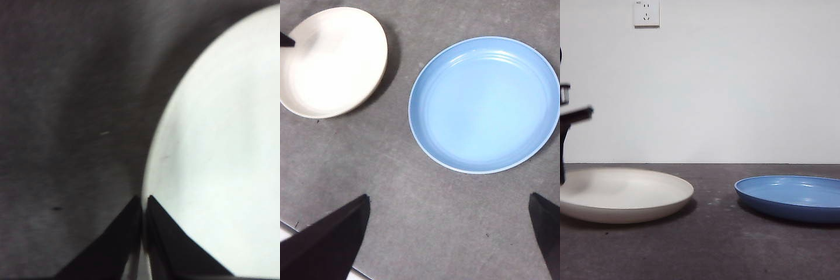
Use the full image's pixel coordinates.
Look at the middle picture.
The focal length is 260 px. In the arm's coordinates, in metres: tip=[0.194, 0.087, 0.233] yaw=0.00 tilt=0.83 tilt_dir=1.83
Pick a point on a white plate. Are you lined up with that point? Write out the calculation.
White plate: pixel (331, 61)
Spot straight below the gripper: (498, 235)
Gap right in the image: about -0.257 m
Gap up in the image: about 0.280 m
Image right, in the arm's axes = (cos(yaw), sin(yaw)) = (cos(0.00), sin(0.00)) = (1.000, 0.000)
Image up, in the arm's axes = (-sin(yaw), cos(yaw)) = (0.000, 1.000)
Move = gap right * image right + gap up * image up = -0.257 * (1.000, 0.000) + 0.280 * (0.000, 1.000) = (-0.257, 0.280) m
Target = tip + move = (0.194, 0.087) + (-0.257, 0.280) = (-0.063, 0.367) m
Length of the move = sqrt((-0.257)^2 + 0.280^2) = 0.380 m
Lined up (within 0.02 m)? 0.380 >= 0.02, so no
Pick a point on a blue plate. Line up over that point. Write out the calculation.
Blue plate: pixel (485, 105)
Spot straight below the gripper: (498, 235)
Gap right in the image: about -0.004 m
Gap up in the image: about 0.172 m
Image right, in the arm's axes = (cos(yaw), sin(yaw)) = (cos(0.00), sin(0.00)) = (1.000, 0.000)
Image up, in the arm's axes = (-sin(yaw), cos(yaw)) = (0.000, 1.000)
Move = gap right * image right + gap up * image up = -0.004 * (1.000, 0.000) + 0.172 * (0.000, 1.000) = (-0.004, 0.172) m
Target = tip + move = (0.194, 0.087) + (-0.004, 0.172) = (0.190, 0.259) m
Length of the move = sqrt((-0.004)^2 + 0.172^2) = 0.172 m
Lined up before moving (within 0.02 m)? 0.172 >= 0.02, so no
